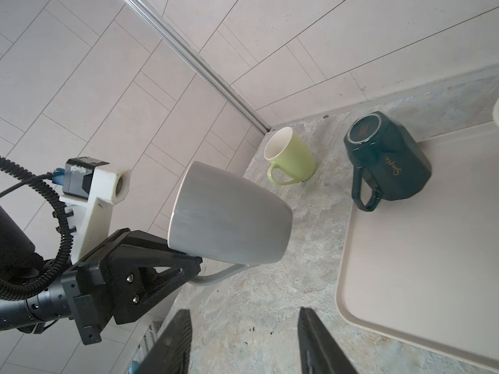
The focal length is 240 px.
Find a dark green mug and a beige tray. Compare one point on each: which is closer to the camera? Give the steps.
Dark green mug: at (390, 162), depth ≈ 32.4 cm
Beige tray: at (430, 287), depth ≈ 28.2 cm
Depths: 28.2 < 32.4
Closer to the camera: beige tray
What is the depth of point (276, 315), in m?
0.430
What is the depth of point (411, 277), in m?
0.301
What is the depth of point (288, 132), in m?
0.544
